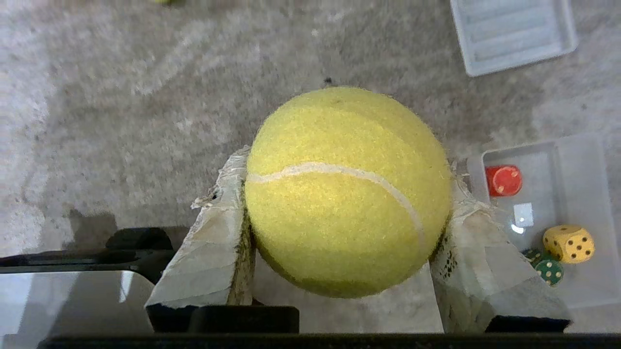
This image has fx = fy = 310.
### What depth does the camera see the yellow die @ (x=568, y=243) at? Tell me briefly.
It's roughly 49.9 centimeters from the lens.

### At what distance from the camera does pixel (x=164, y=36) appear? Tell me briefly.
57.8 centimeters or so.

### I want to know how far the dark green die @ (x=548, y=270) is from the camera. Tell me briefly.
About 50.1 centimeters from the camera.

